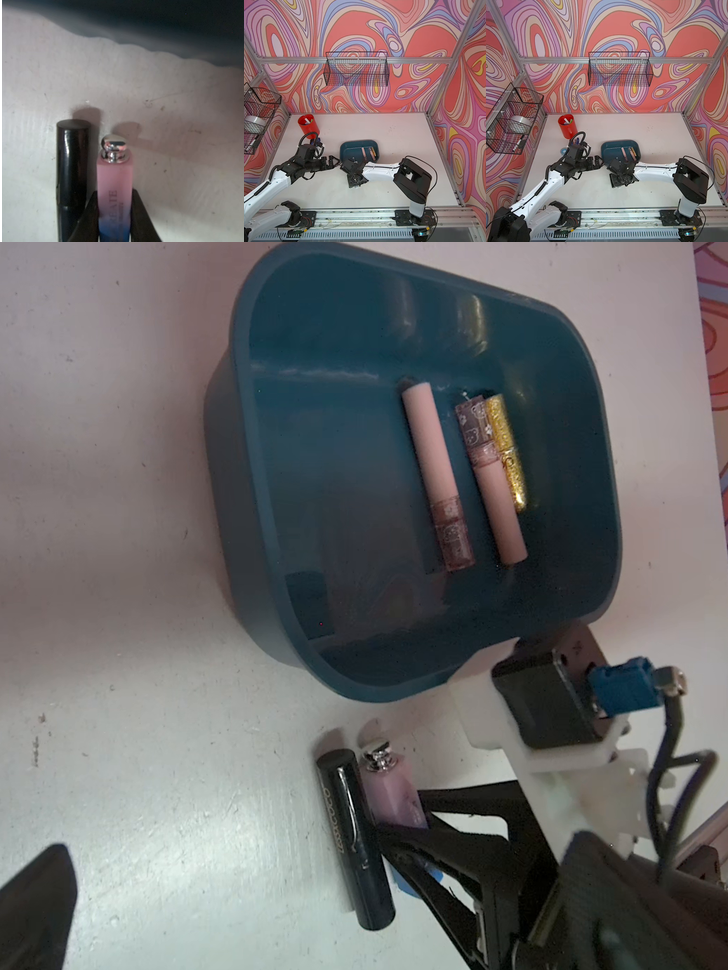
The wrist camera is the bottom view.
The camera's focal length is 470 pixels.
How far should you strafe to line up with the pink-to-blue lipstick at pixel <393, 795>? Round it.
Right: 5 centimetres.
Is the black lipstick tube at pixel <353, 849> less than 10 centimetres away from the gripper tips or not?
No.
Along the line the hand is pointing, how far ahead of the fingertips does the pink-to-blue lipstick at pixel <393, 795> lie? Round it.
11 centimetres.
